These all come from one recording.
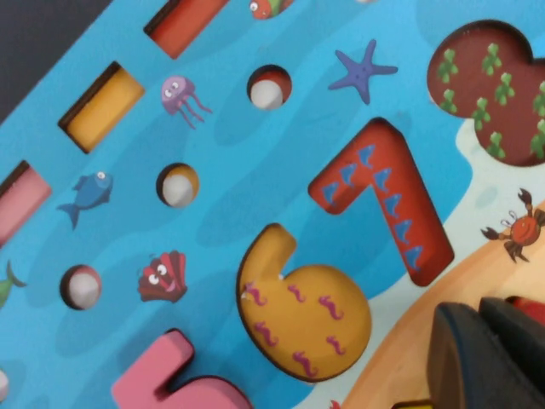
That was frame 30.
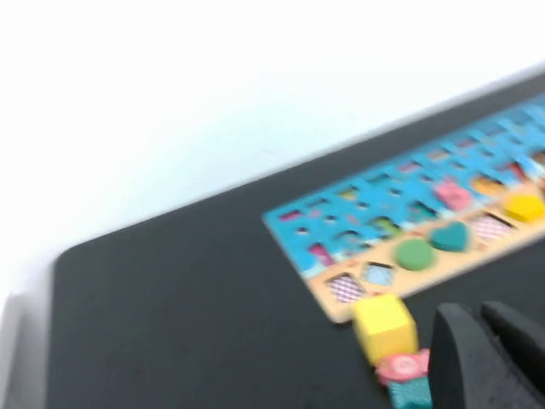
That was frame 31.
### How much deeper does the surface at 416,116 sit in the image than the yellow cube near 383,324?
About 12.5 inches further away.

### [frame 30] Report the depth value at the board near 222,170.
Estimated at 5.5 inches.

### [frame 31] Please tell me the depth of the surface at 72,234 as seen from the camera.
It's about 25.0 inches away.

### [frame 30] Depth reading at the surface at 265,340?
5.3 inches from the camera.

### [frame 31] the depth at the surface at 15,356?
About 26.7 inches from the camera.

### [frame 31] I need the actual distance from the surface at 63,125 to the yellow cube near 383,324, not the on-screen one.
That's roughly 16.0 inches.

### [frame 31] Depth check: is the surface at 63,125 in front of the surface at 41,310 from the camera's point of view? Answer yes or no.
yes

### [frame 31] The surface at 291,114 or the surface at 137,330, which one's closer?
Should be the surface at 137,330.

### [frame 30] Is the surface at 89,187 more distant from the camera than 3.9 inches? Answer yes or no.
yes

